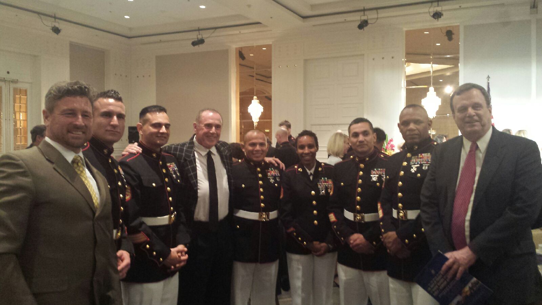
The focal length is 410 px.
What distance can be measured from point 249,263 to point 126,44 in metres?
10.2

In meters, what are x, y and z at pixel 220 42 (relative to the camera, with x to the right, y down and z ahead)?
(-1.33, -2.91, 10.73)

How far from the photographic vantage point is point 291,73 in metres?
9.93

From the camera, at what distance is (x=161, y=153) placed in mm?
2607

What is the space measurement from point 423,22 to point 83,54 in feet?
28.2

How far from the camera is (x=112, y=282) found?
166 cm

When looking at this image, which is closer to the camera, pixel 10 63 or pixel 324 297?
pixel 324 297

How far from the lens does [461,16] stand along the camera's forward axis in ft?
27.9

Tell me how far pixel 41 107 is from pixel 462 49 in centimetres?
979

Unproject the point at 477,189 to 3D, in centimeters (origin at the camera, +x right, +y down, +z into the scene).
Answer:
(102, 18, 200)

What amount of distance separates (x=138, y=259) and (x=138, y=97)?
10120 millimetres

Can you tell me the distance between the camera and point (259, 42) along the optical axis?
10305mm

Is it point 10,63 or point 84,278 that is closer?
point 84,278

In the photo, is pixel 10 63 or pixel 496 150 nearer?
pixel 496 150

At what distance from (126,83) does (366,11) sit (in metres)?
6.97

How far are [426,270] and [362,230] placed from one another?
0.81 meters

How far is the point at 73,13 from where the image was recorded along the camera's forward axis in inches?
371

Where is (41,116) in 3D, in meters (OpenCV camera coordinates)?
(-5.50, -0.86, 9.71)

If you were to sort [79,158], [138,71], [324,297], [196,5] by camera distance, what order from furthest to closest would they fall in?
[138,71] → [196,5] → [324,297] → [79,158]

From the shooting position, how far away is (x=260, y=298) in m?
3.03

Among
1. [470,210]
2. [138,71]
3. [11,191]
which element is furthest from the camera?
[138,71]

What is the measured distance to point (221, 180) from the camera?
3.04 metres

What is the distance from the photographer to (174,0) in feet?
27.6
